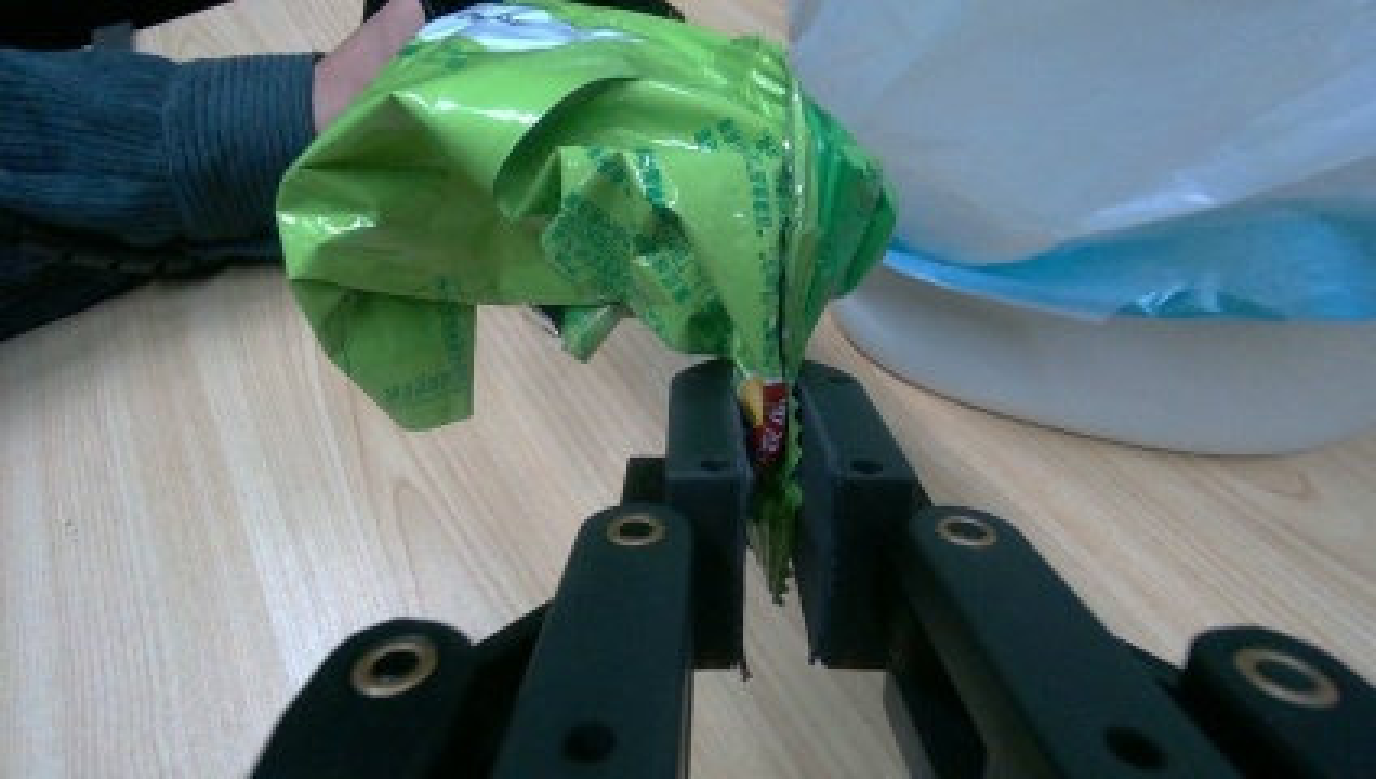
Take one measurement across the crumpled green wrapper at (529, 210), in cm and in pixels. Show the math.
Real size: about 6.8 cm
Endpoints: (333, 124), (808, 333)
Size in pixels = sqrt((808 - 333)^2 + (333 - 124)^2) = 519 px
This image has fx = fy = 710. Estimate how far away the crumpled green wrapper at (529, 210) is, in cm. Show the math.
Depth = focal length * real size / size in pixels = 710 * 6.8 / 519 = 9.3 cm
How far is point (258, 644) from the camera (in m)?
0.20
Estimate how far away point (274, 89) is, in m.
0.24
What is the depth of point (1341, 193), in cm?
11.2
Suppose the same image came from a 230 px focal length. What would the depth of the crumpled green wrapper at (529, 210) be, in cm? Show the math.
Depth = focal length * real size / size in pixels = 230 * 6.8 / 519 = 3.0 cm
